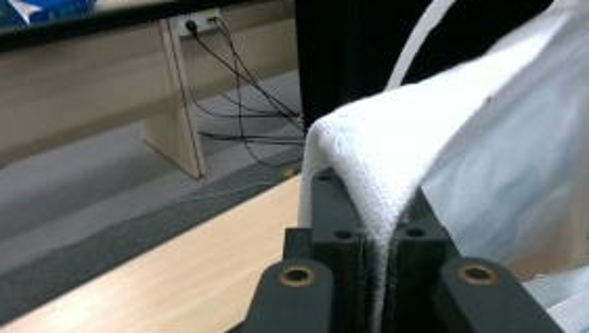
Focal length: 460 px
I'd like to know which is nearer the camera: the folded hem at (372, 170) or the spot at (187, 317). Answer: the folded hem at (372, 170)
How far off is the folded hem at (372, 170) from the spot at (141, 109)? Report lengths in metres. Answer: approx. 1.71 m
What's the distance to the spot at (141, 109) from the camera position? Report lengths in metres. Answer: approx. 1.69 m
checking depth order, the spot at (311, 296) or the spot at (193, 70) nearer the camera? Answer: the spot at (311, 296)
